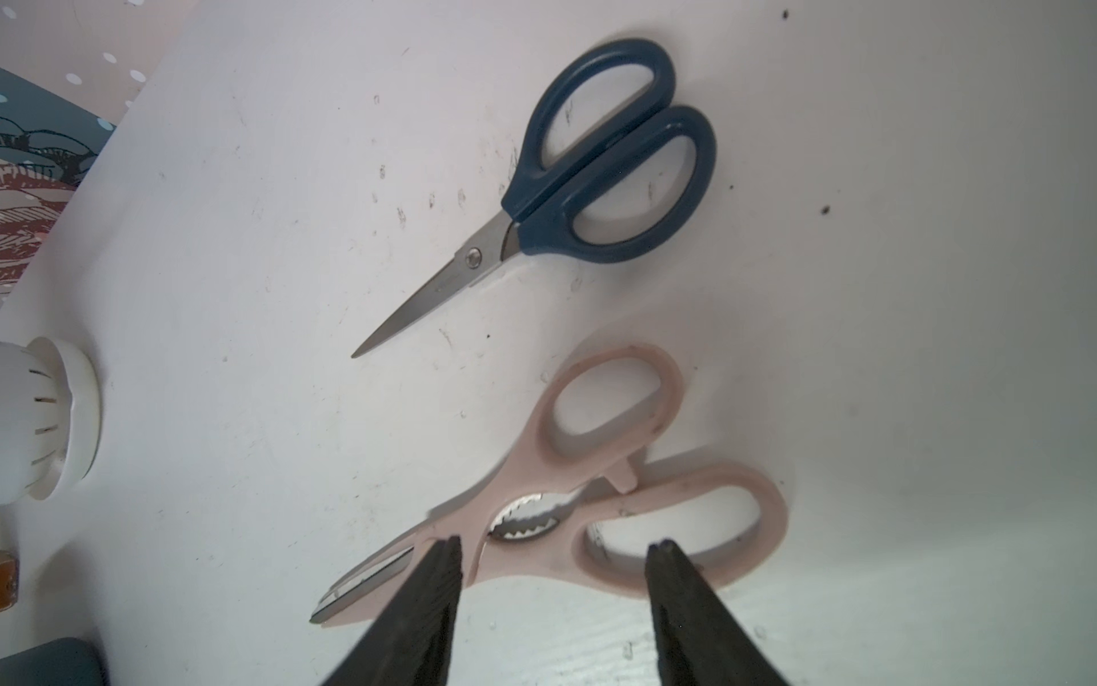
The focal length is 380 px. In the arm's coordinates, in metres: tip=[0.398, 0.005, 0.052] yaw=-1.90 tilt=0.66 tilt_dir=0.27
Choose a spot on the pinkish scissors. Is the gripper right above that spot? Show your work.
Pinkish scissors: pixel (543, 551)
Where the gripper would land: (593, 511)
Offset right in the picture ≈ -0.020 m
Offset up in the picture ≈ -0.016 m
Picture right, in the arm's axes = (cos(yaw), sin(yaw)) = (cos(-1.90), sin(-1.90)) = (-0.323, -0.946)
Picture up, in the arm's axes = (-sin(yaw), cos(yaw)) = (0.946, -0.323)
Move = offset right × picture right + offset up × picture up = -0.020 × (-0.323, -0.946) + (-0.016) × (0.946, -0.323) = (-0.009, 0.024) m
New position = tip + move = (0.398, 0.005) + (-0.009, 0.024) = (0.389, 0.029) m
Distance to move = √((-0.009)² + 0.024²) = 0.026 m
Lined up (within 0.02 m)? 0.026 ≥ 0.02, so no
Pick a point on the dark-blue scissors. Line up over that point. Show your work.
Dark-blue scissors: pixel (550, 194)
Where the gripper would land: (593, 511)
Offset right in the picture ≈ -0.014 m
Offset up in the picture ≈ 0.102 m
Picture right, in the arm's axes = (cos(yaw), sin(yaw)) = (cos(-1.90), sin(-1.90)) = (-0.323, -0.946)
Picture up, in the arm's axes = (-sin(yaw), cos(yaw)) = (0.946, -0.323)
Move = offset right × picture right + offset up × picture up = -0.014 × (-0.323, -0.946) + 0.102 × (0.946, -0.323) = (0.101, -0.020) m
New position = tip + move = (0.398, 0.005) + (0.101, -0.020) = (0.499, -0.015) m
Distance to move = √(0.101² + (-0.020)²) = 0.103 m
Lined up already (within 0.02 m)? 0.103 ≥ 0.02, so no
